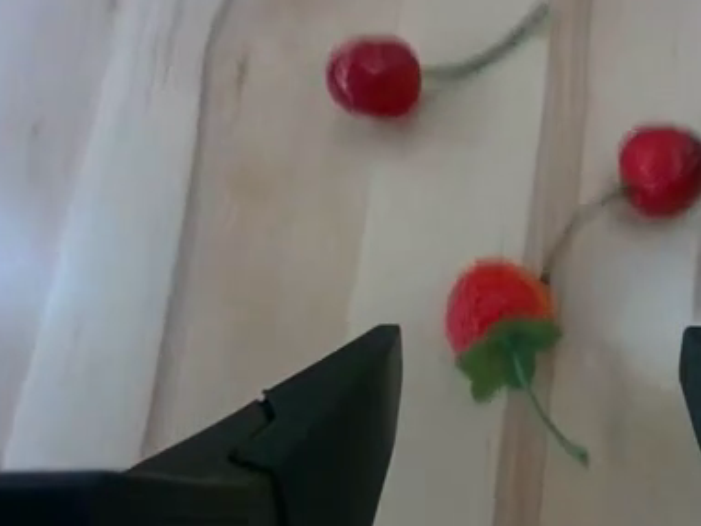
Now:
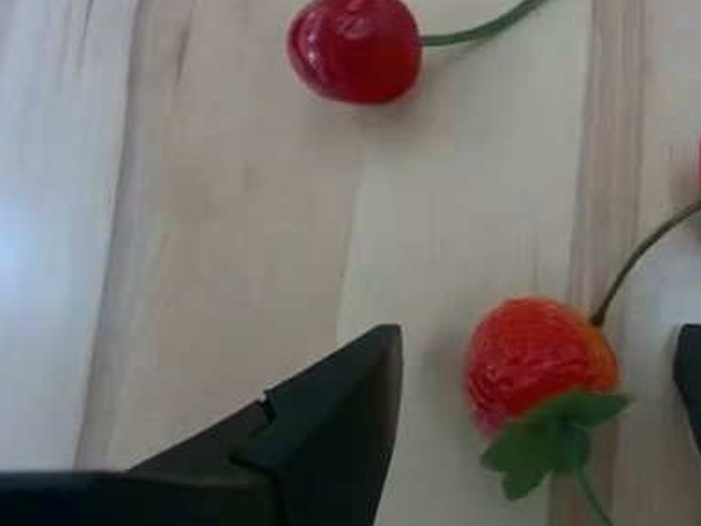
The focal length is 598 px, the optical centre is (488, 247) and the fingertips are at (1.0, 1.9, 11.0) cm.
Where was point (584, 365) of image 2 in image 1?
[530, 307]
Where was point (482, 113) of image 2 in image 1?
[465, 128]
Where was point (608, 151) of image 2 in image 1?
[556, 157]
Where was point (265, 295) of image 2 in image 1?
[297, 272]
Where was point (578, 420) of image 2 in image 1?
[524, 341]
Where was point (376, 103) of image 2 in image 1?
[387, 120]
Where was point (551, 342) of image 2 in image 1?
[506, 288]
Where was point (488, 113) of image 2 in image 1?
[469, 128]
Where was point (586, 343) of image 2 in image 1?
[533, 292]
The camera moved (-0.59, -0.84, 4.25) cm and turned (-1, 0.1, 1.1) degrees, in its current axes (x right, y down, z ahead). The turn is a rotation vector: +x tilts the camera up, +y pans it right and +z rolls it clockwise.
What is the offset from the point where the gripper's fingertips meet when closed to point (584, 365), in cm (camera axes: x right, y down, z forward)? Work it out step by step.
Same point in image 1: (530, 307)
Lens distortion: small
Corrected for the turn = (530, 307) rotated by (1, -0.1, -1.1) degrees = (530, 296)
Shift in y = 296 − 365 = -69 px
Pixels from centre = 296 − 247 = 49 px
Depth = (focal length × move down − pixels from centre × move ahead) / shift = (598 × (-0.84) − 49 × 4.25) / (-69) = (-502.32 − 208.25) / (-69) = -710.57 / (-69) = 10.3 cm
Right of the camera = (x − centre x) × depth / focal length = (584 − 488) × 10.3 / 598 = 1.7 cm
Down from the camera = (y − centre y) × depth / focal length = (365 − 247) × 10.3 / 598 = 2.0 cm
From the fingertips = (right, down, depth) − fingertips = (1.7, 2.0, 10.3) − (1.0, 1.9, 11.0) = (0.7, 0.1, -0.7) cm
Is that point where the fingertips would close? yes
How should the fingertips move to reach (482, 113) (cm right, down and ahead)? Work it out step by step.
Same point in image 1: (465, 128)
Lens distortion: small
Corrected for the turn = (465, 128) rotated by (1, -0.1, -1.1) degrees = (461, 118)
Shift in x = 461 − 482 = -21 px
Pixels from centre = 461 − 488 = -27 px
Depth = (focal length × move right − pixels from centre × move ahead) / shift = (598 × (-0.59) − (-27) × 4.25) / (-21) = (-352.82 − (-114.75)) / (-21) = -238.07 / (-21) = 11.3 cm
Right of the camera = (x − centre x) × depth / focal length = (482 − 488) × 11.3 / 598 = -0.1 cm
Down from the camera = (y − centre y) × depth / focal length = (113 − 247) × 11.3 / 598 = -2.5 cm
From the fingertips = (right, down, depth) − fingertips = (-0.1, -2.5, 11.3) − (1.0, 1.9, 11.0) = (-1.1, -4.4, 0.3) cm
Is that point where the fingertips would close? no
